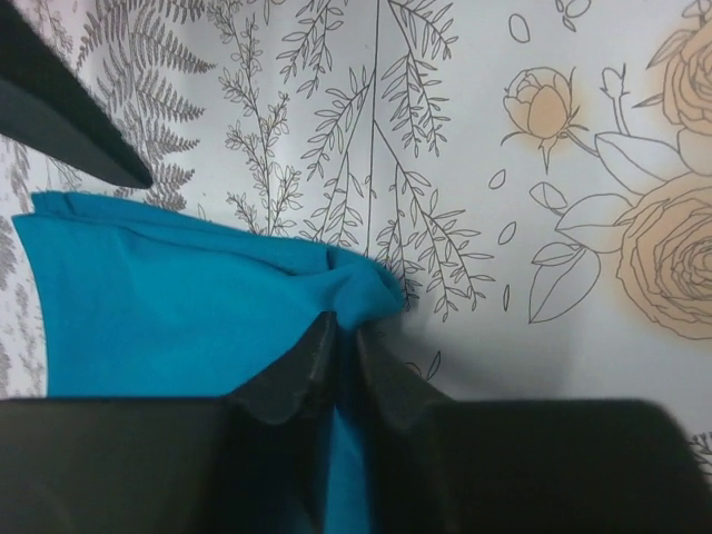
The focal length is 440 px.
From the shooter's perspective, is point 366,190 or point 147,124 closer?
point 366,190

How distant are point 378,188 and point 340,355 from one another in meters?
0.06

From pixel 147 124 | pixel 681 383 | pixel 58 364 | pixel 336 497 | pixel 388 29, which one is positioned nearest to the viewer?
pixel 681 383

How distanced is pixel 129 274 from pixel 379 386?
159 millimetres

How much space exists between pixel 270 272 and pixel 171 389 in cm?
8.1

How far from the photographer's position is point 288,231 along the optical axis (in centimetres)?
16.6

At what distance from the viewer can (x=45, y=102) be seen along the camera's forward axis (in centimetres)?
7.4

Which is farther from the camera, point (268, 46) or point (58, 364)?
point (58, 364)

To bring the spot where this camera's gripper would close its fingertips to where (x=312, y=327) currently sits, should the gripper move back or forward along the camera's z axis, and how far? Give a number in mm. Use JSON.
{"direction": "back", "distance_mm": 21}

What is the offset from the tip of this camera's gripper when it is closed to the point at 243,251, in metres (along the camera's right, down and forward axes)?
(-0.039, -0.025, 0.021)

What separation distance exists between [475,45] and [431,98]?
1.8 centimetres

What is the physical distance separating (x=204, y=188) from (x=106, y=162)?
97 millimetres

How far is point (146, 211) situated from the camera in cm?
20.2

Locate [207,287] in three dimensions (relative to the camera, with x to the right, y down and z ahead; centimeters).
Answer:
(-5.7, 0.7, 17.7)

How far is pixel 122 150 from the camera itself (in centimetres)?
9.0

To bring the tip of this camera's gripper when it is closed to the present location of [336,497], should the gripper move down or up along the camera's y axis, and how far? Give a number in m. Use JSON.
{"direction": "down", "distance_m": 0.063}

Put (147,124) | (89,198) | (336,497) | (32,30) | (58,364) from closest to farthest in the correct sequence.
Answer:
(32,30), (336,497), (147,124), (89,198), (58,364)

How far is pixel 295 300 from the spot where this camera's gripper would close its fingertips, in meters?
0.02

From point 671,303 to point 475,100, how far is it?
74 millimetres

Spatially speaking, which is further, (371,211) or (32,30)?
(371,211)

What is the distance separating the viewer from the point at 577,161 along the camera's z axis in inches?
4.45

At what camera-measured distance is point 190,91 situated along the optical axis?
18.0 cm

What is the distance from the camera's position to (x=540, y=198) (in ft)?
0.39

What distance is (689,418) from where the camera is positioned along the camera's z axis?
4.31 inches

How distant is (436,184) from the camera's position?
0.13 meters

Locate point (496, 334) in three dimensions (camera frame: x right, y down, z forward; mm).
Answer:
(45, 19, 131)

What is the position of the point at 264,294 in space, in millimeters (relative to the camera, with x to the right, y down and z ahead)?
(-31, 9, 163)
